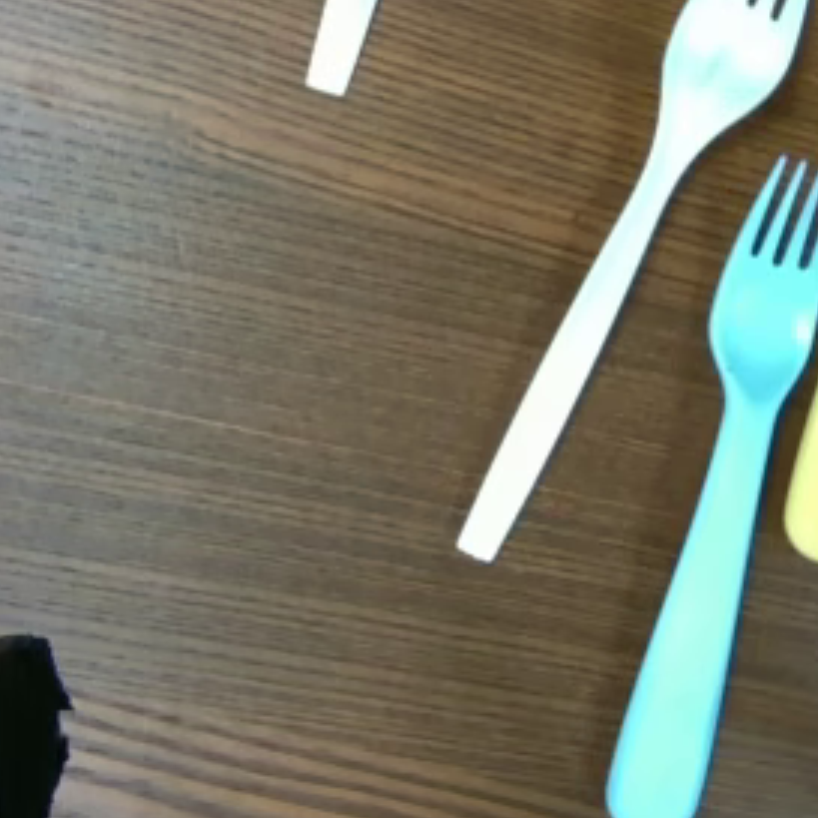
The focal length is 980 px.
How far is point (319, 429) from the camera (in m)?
0.22
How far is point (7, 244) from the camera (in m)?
0.21
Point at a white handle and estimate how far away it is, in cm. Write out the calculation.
Pixel: (576, 343)
Endpoints: (471, 555), (668, 161)
Apparent size = sqrt((668 - 471)**2 + (555 - 161)**2) = 441 px
Actual size ~ 10.2 cm
Depth = focal length * actual size / apparent size = 980 * 10.2 / 441 = 22.7 cm
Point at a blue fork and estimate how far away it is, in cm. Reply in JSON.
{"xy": [771, 295], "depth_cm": 22.8}
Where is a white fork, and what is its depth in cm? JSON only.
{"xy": [738, 28], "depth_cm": 21.9}
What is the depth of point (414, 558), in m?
0.22
